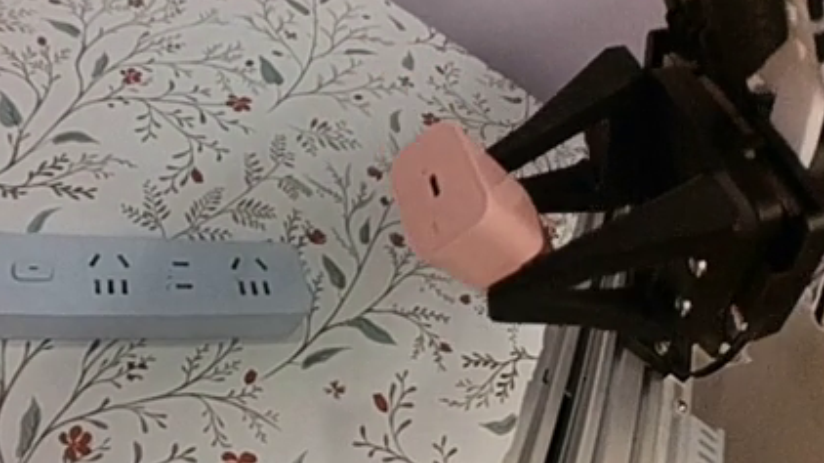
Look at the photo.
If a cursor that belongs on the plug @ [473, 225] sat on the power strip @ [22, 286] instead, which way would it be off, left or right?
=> left
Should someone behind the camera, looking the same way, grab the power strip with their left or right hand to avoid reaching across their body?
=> left
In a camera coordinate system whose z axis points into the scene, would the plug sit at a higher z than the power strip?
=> no
